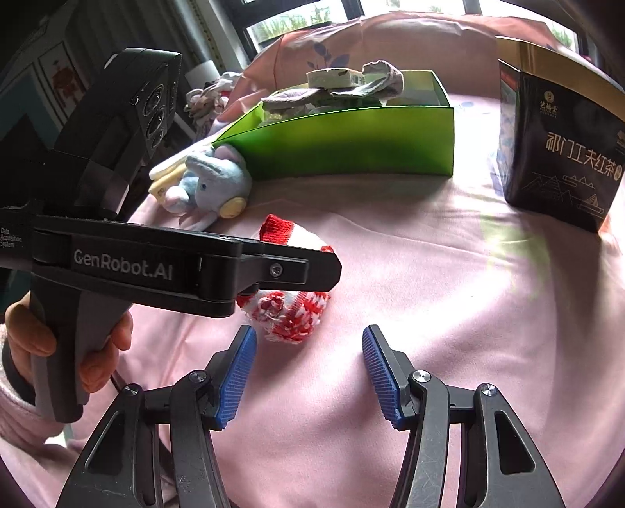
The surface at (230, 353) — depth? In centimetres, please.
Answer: 9.4 centimetres or so.
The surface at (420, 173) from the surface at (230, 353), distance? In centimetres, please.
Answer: The distance is about 22.2 centimetres.
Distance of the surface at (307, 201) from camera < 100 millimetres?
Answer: No.
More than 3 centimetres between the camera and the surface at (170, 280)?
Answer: Yes.
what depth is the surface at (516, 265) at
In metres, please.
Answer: Its depth is about 0.121 metres.
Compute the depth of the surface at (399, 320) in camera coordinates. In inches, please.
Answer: 5.1 inches from the camera.
